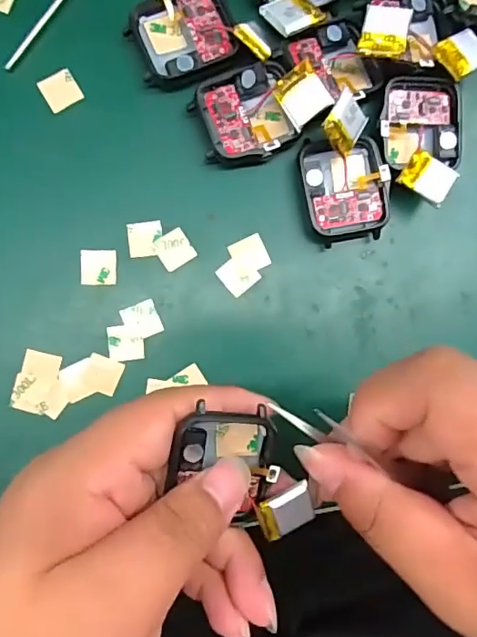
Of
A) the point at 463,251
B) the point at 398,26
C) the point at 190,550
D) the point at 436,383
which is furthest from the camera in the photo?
the point at 463,251

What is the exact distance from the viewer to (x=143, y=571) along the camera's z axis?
0.148 m

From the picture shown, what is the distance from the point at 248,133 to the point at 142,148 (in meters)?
0.048

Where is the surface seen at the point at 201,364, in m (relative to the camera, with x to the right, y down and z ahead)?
(-0.017, 0.021, 0.234)

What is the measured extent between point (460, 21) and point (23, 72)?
0.197m

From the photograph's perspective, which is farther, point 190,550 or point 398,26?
point 398,26

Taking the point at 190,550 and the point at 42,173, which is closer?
the point at 190,550

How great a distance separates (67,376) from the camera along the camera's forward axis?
0.227 m

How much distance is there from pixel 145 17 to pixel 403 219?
147mm

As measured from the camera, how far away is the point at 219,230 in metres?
0.236

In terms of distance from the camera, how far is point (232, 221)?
23.6 centimetres

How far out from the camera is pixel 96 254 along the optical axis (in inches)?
9.11

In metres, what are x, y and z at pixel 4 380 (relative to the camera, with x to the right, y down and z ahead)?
(-0.102, 0.027, 0.228)

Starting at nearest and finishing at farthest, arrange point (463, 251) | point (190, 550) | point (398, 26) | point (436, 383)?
1. point (436, 383)
2. point (190, 550)
3. point (398, 26)
4. point (463, 251)

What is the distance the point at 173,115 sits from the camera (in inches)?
9.25

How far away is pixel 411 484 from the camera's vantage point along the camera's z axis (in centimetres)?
17.0

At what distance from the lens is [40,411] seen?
22.6 centimetres

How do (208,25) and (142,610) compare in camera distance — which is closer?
(142,610)

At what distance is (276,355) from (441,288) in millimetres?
84

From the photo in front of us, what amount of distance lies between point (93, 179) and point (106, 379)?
9.0 cm

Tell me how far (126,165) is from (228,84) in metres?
0.058

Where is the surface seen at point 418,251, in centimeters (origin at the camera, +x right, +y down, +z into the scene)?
(8.4, -3.1, 24.4)

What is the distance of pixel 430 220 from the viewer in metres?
0.246
